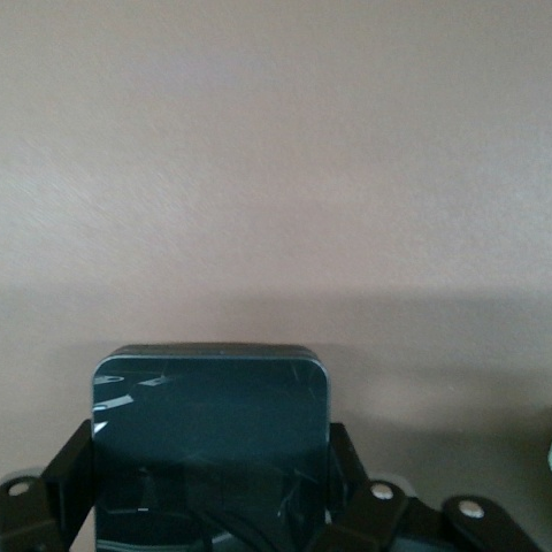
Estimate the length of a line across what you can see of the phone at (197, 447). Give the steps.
Actual size ≈ 7.1 cm
Edges: (93, 447), (327, 447)
Apparent size = 327 - 93 = 234 px
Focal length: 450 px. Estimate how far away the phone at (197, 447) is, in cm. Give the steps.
Depth = focal length · actual size / apparent size = 450 · 7.1 / 234 = 13.7 cm
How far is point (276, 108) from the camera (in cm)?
16.7
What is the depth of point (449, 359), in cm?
16.8
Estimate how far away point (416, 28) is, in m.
0.164
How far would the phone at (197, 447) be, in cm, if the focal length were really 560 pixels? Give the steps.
Depth = focal length · actual size / apparent size = 560 · 7.1 / 234 = 17.0 cm
